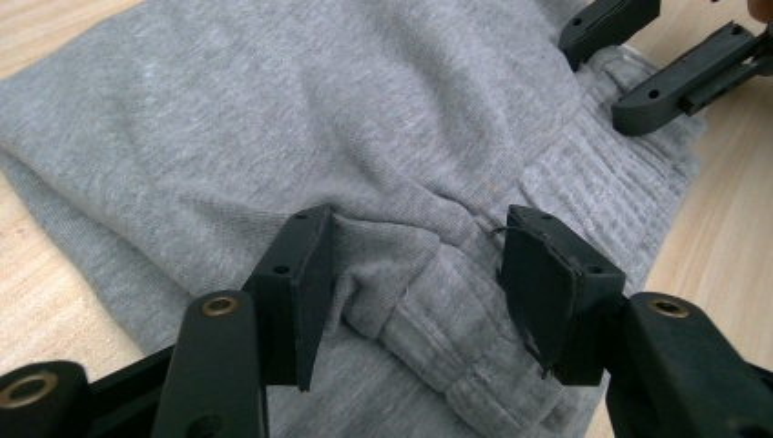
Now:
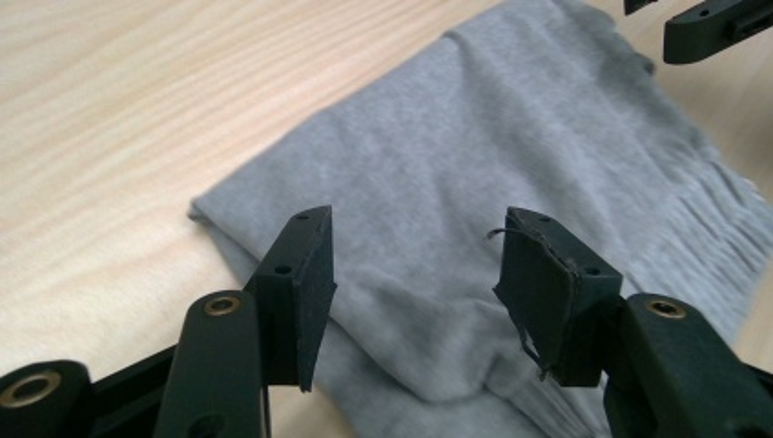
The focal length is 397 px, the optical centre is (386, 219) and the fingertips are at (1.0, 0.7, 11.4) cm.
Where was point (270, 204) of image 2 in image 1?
[56, 104]
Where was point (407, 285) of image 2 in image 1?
[253, 203]
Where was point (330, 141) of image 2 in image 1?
[161, 33]
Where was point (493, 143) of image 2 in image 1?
[374, 32]
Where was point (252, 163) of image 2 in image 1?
[44, 59]
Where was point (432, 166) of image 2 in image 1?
[300, 64]
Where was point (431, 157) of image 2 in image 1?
[299, 54]
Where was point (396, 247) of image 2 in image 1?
[242, 158]
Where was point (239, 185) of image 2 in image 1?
[20, 84]
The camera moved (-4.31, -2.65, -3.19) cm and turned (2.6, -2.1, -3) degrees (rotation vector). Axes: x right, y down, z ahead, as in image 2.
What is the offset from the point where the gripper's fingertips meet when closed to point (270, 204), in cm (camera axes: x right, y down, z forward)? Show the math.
In image 1: (56, 104)
Lens distortion: small
Without the rotation = (56, 104) rotated by (-2.6, 2.1, 3) degrees = (89, 110)
Disparity in x = 89 - 270 = -181 px
Pixels from centre = 89 - 386 = -297 px
Depth = (focal length × move right - pixels from centre × move ahead) / disparity = (397 × (-4.31) - (-297) × (-3.19)) / (-181) = (-1711.07 - 947.43) / (-181) = -2658.5 / (-181) = 14.7 cm
Right of the camera = (x - centre x) × depth / focal length = (270 - 386) × 14.7 / 397 = -4.3 cm
Down from the camera = (y - centre y) × depth / focal length = (204 - 219) × 14.7 / 397 = -0.6 cm
From the fingertips = (right, down, depth) - fingertips = (-4.3, -0.6, 14.7) - (1.0, 0.7, 11.4) = (-5.3, -1.3, 3.3) cm
Would closing now pinch that exact spot? no
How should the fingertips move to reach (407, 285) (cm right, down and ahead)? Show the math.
In image 1: (253, 203)
Lens distortion: small
Without the rotation = (253, 203) rotated by (-2.6, 2.1, 3) degrees = (270, 215)
Disparity in x = 270 - 407 = -137 px
Pixels from centre = 270 - 386 = -116 px
Depth = (focal length × move right - pixels from centre × move ahead) / disparity = (397 × (-4.31) - (-116) × (-3.19)) / (-137) = (-1711.07 - 370.04) / (-137) = -2081.11 / (-137) = 15.2 cm
Right of the camera = (x - centre x) × depth / focal length = (407 - 386) × 15.2 / 397 = 0.8 cm
Down from the camera = (y - centre y) × depth / focal length = (285 - 219) × 15.2 / 397 = 2.5 cm
From the fingertips = (right, down, depth) - fingertips = (0.8, 2.5, 15.2) - (1.0, 0.7, 11.4) = (-0.2, 1.8, 3.8) cm
Would closing now pinch that exact spot? no
